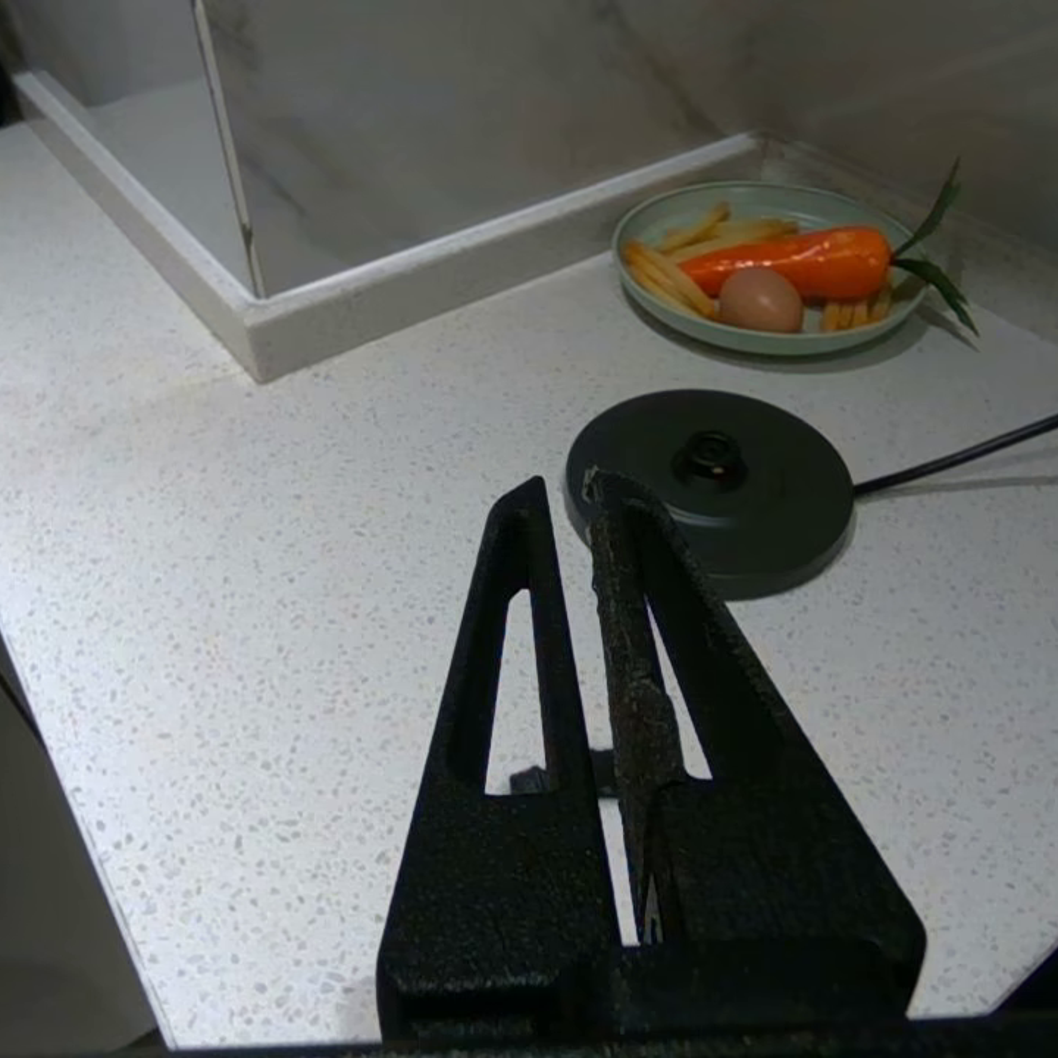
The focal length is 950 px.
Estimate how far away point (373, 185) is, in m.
0.538
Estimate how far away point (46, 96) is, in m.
0.764
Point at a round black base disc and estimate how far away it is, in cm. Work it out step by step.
Pixel: (747, 475)
Opposite edges: (584, 430), (842, 543)
Span in pixels = √((842 - 584)² + (543 - 430)²) = 282 px
True span ≈ 14.0 cm
Distance = focal length × true span / span in pixels = 950 × 14.0 / 282 = 47.2 cm
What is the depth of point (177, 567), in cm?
45.1
